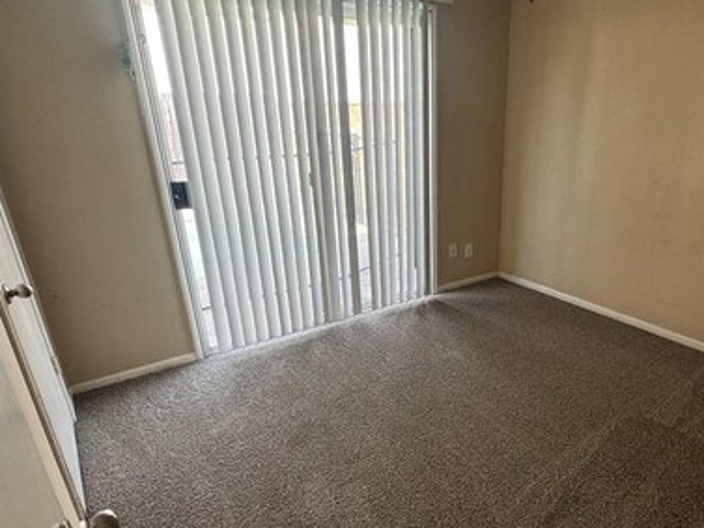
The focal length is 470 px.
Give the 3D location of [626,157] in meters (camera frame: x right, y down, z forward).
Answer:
(1.78, -0.68, 2.81)

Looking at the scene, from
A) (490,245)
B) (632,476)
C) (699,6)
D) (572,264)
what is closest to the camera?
(632,476)

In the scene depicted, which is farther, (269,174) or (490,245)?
(490,245)

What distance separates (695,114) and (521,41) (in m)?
1.38

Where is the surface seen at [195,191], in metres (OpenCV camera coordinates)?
(-0.79, -0.37, 2.69)

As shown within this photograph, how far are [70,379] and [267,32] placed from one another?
2105mm

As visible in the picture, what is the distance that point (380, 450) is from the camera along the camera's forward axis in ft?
6.54

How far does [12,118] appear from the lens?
2.37 metres

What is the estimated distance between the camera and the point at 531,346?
2.77m

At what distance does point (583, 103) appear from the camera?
119 inches

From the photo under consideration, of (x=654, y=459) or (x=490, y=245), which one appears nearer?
(x=654, y=459)

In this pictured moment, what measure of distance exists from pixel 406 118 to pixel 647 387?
2.25m

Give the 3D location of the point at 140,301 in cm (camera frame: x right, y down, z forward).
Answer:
(-111, 22, 275)

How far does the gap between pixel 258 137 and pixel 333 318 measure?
124cm

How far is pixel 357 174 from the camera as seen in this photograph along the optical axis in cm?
313

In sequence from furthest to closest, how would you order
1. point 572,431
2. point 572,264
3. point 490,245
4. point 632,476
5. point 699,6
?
1. point 490,245
2. point 572,264
3. point 699,6
4. point 572,431
5. point 632,476

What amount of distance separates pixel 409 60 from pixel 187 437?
8.52 ft

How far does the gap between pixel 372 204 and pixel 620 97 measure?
5.65 feet

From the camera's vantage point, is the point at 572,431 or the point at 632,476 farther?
the point at 572,431

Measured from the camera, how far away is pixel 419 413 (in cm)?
223

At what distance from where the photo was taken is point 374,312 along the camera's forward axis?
342 centimetres

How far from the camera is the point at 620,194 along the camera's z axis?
2.88 meters

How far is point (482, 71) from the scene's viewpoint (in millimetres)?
3430
